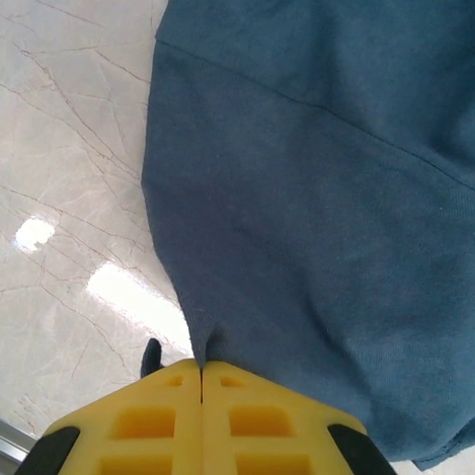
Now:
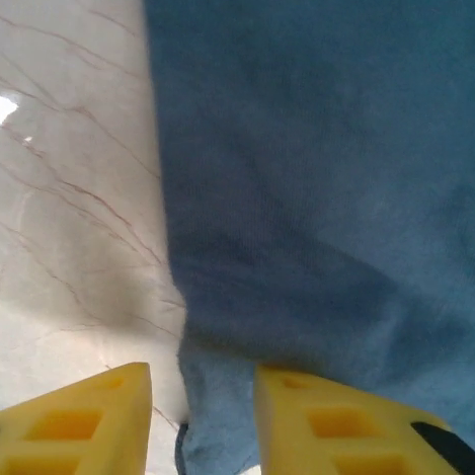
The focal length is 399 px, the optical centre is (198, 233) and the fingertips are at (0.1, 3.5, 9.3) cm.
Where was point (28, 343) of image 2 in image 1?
[92, 392]
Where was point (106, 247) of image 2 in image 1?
[141, 333]
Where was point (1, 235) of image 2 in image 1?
[89, 326]
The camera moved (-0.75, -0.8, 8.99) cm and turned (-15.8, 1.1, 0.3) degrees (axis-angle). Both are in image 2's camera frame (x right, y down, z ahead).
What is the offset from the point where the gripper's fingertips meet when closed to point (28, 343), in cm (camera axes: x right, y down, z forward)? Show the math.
Same point in image 1: (92, 392)
Lens distortion: small
Without the rotation = (92, 392) rotated by (15.8, -1.1, -0.3) degrees = (92, 275)
Disparity in y = 275 - 343 = -68 px
Pixels from centre = 275 - 233 = 42 px
Depth = (focal length × move down - pixels from centre × move ahead) / disparity = (399 × (-0.8) - 42 × 8.99) / (-68) = (-319.2 - 377.58) / (-68) = -696.78 / (-68) = 10.2 cm
Right of the camera = (x - centre x) × depth / focal length = (28 - 198) × 10.2 / 399 = -4.3 cm
Down from the camera = (y - centre y) × depth / focal length = (343 - 233) × 10.2 / 399 = 2.8 cm
Offset = (right, down, depth) - fingertips = (-4.3, 2.8, 10.2) - (0.1, 3.5, 9.3) = (-4.4, -0.7, 0.9) cm
Between the fingers? maybe
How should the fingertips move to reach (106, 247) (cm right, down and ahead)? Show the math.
Same point in image 1: (141, 333)
Lens distortion: small
Without the rotation = (141, 333) rotated by (15.8, -1.1, -0.3) degrees = (135, 221)
Disparity in x = 135 - 106 = 29 px
Pixels from centre = 135 - 198 = -63 px
Depth = (focal length × move right - pixels from centre × move ahead) / disparity = (399 × (-0.75) - (-63) × 8.99) / 29 = (-299.25 - (-566.37)) / 29 = 267.12 / 29 = 9.2 cm
Right of the camera = (x - centre x) × depth / focal length = (106 - 198) × 9.2 / 399 = -2.1 cm
Down from the camera = (y - centre y) × depth / focal length = (247 - 233) × 9.2 / 399 = 0.3 cm
Offset = (right, down, depth) - fingertips = (-2.1, 0.3, 9.2) - (0.1, 3.5, 9.3) = (-2.2, -3.2, -0.1) cm
Between the fingers? no
